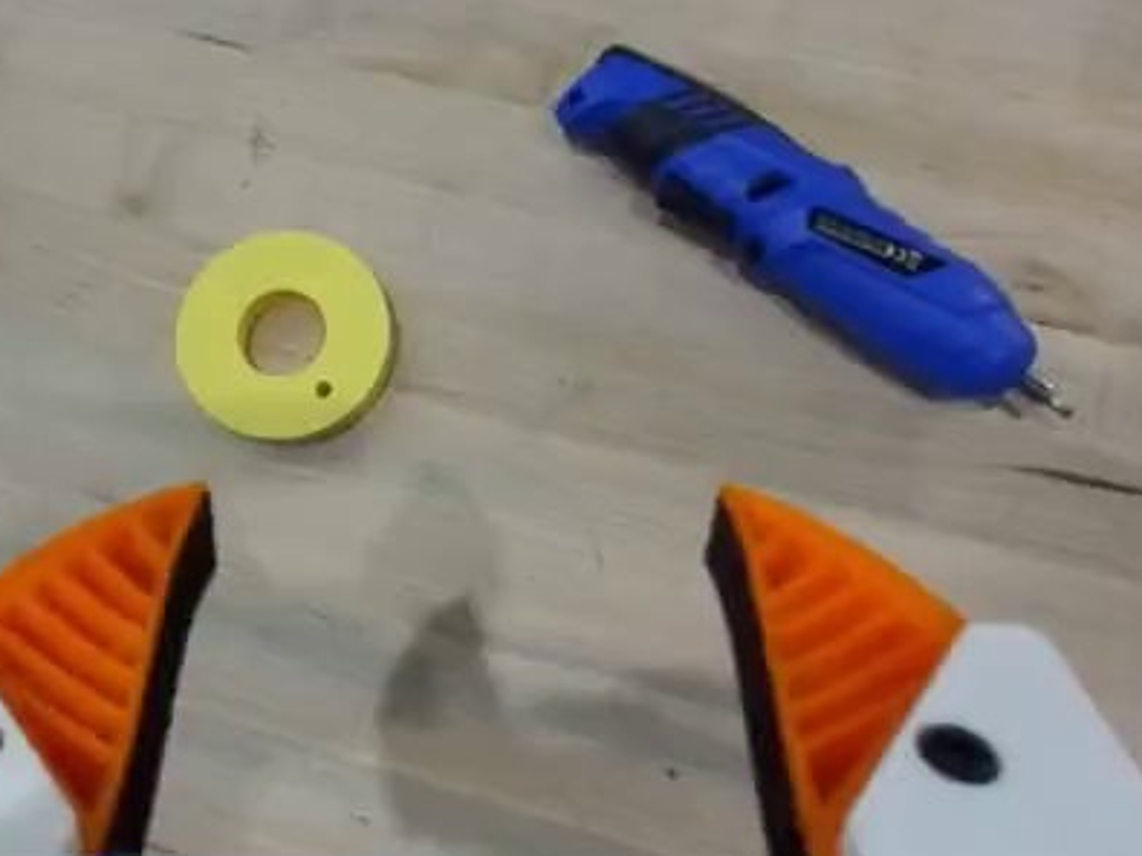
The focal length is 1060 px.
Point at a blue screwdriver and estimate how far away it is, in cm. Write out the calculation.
Location: (776, 203)
Opposite edges: (592, 66), (1035, 401)
Span in the image = √((1035 − 592)² + (401 − 66)²) = 555 px
Real span ≈ 22.1 cm
Depth = focal length × real span / span in the image = 1060 × 22.1 / 555 = 42.2 cm
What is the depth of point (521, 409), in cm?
43.4
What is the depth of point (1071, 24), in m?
0.447
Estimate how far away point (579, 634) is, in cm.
41.6
